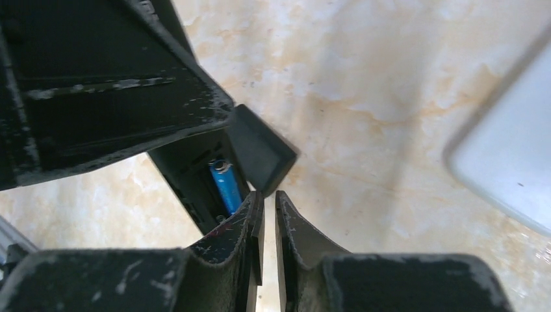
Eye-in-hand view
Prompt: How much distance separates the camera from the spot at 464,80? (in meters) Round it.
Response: approx. 0.14 meters

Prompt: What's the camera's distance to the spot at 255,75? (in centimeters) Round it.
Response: approx. 21 centimeters

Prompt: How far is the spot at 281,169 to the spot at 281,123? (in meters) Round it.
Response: approx. 0.03 meters

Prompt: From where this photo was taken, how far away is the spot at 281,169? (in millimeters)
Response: approx. 184 millimeters

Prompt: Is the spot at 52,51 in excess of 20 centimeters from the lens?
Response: no

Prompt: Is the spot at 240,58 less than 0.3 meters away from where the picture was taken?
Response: yes

